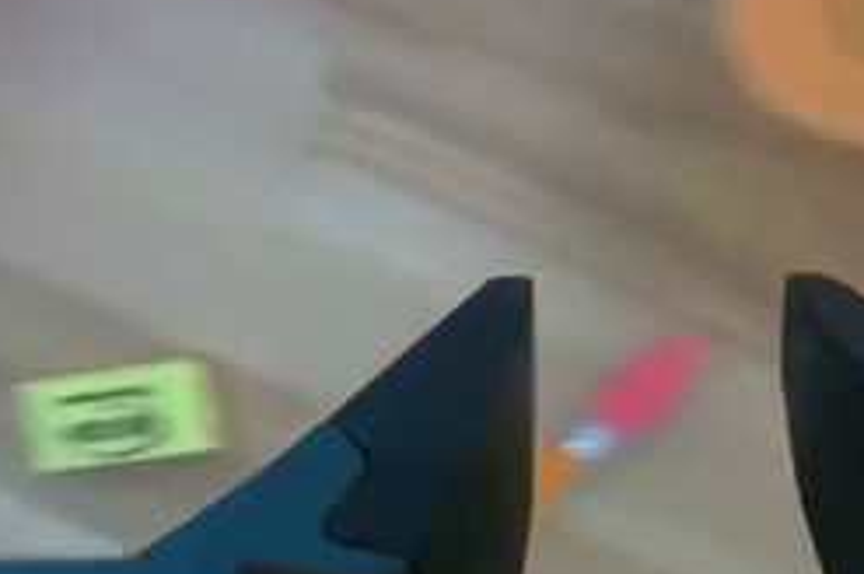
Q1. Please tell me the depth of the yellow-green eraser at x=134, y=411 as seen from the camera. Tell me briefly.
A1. The depth is 25.3 centimetres.

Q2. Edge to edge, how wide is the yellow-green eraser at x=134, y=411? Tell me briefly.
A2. Maybe 2.0 centimetres.

